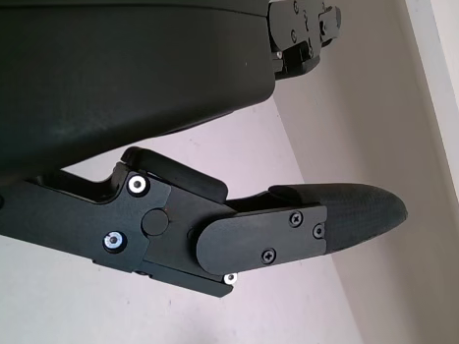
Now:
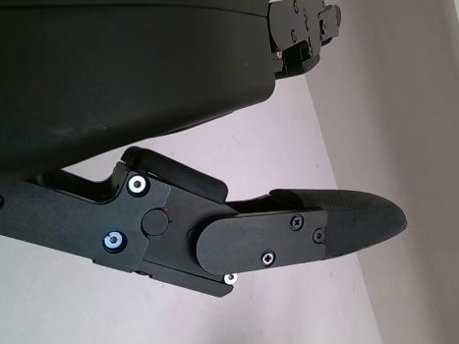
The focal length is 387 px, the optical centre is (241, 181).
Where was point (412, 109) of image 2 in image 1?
[370, 96]
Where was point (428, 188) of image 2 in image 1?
[390, 171]
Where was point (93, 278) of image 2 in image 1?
[53, 306]
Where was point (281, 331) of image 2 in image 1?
[254, 328]
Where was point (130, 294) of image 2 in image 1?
[93, 316]
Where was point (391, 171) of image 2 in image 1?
[354, 157]
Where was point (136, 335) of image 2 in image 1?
out of view
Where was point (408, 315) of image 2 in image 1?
[379, 293]
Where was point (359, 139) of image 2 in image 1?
[321, 127]
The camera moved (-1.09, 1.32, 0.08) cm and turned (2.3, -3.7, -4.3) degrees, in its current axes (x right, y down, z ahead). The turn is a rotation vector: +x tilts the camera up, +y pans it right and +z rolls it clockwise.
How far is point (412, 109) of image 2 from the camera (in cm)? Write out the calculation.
In image 1: (370, 96)
Lens distortion: small
Corrected for the turn = (370, 96) rotated by (-2.3, 3.7, 4.3) degrees = (403, 121)
Parallax in y = 121 − 109 = 12 px
Pixels from centre = 121 − 181 = -60 px
Depth = (focal length × move down − pixels from centre × move ahead) / parallax = (387 × 1.32 − (-60) × 0.08) / 12 = (510.84 − (-4.8)) / 12 = 515.64 / 12 = 43.0 cm
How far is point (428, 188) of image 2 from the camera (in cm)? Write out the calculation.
In image 1: (390, 171)
Lens distortion: small
Corrected for the turn = (390, 171) rotated by (-2.3, 3.7, 4.3) degrees = (419, 199)
Parallax in y = 199 − 188 = 11 px
Pixels from centre = 199 − 181 = 18 px
Depth = (focal length × move down − pixels from centre × move ahead) / parallax = (387 × 1.32 − 18 × 0.08) / 11 = (510.84 − 1.44) / 11 = 509.4 / 11 = 46.3 cm
